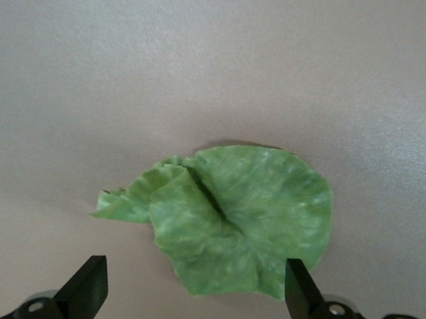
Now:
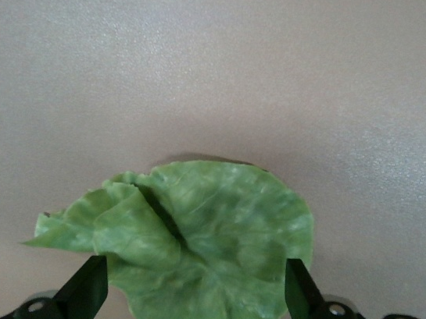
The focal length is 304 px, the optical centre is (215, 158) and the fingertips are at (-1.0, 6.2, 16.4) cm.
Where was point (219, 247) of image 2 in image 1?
[252, 218]
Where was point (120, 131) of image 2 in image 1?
[169, 121]
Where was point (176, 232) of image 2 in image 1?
[216, 206]
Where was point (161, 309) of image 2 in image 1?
[203, 270]
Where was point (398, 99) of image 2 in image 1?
[407, 92]
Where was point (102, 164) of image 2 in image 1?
[153, 148]
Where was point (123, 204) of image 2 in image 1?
[175, 181]
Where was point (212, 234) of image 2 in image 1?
[246, 207]
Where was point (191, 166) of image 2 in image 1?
[231, 150]
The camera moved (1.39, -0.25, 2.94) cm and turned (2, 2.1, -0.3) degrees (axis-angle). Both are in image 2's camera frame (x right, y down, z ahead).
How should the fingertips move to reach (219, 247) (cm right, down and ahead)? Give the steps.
Match in image 1: (252, 218)
Lens distortion: small
Without the rotation = (252, 218) rotated by (-2, -2.1, 0.3) degrees = (241, 229)
Parallax in x = 241 - 219 = 22 px
Pixels from centre = 241 - 215 = 26 px
Depth = (focal length × move right - pixels from centre × move ahead) / parallax = (304 × 1.39 - 26 × 2.94) / 22 = (422.56 - 76.44) / 22 = 346.12 / 22 = 15.7 cm
Right of the camera = (x - centre x) × depth / focal length = (219 - 215) × 15.7 / 304 = 0.2 cm
Down from the camera = (y - centre y) × depth / focal length = (247 - 158) × 15.7 / 304 = 4.6 cm
From the fingertips = (right, down, depth) - fingertips = (0.2, 4.6, 15.7) - (-1.0, 6.2, 16.4) = (1.2, -1.6, -0.7) cm
Between the fingers? maybe
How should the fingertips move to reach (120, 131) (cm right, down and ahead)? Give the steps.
Match in image 1: (169, 121)
Lens distortion: small
Without the rotation = (169, 121) rotated by (-2, -2.1, 0.3) degrees = (158, 131)
Parallax in x = 158 - 120 = 38 px
Pixels from centre = 158 - 215 = -57 px
Depth = (focal length × move right - pixels from centre × move ahead) / parallax = (304 × 1.39 - (-57) × 2.94) / 38 = (422.56 - (-167.58)) / 38 = 590.14 / 38 = 15.5 cm
Right of the camera = (x - centre x) × depth / focal length = (120 - 215) × 15.5 / 304 = -4.8 cm
Down from the camera = (y - centre y) × depth / focal length = (131 - 158) × 15.5 / 304 = -1.4 cm
From the fingertips = (right, down, depth) - fingertips = (-4.8, -1.4, 15.5) - (-1.0, 6.2, 16.4) = (-3.8, -7.6, -0.9) cm
Between the fingers? no
